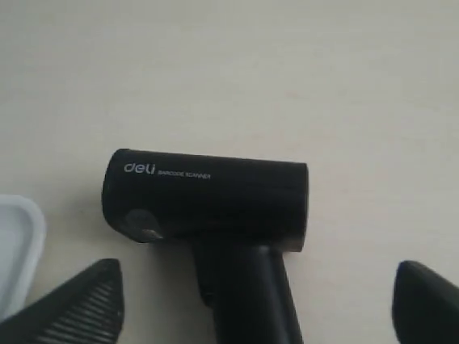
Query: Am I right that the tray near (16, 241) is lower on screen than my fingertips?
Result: no
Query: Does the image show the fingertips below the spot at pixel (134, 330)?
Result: no
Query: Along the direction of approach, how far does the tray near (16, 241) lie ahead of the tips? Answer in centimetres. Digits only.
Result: 11.7
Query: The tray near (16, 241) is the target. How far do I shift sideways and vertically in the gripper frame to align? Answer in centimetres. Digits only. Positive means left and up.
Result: [+14.7, -4.9]
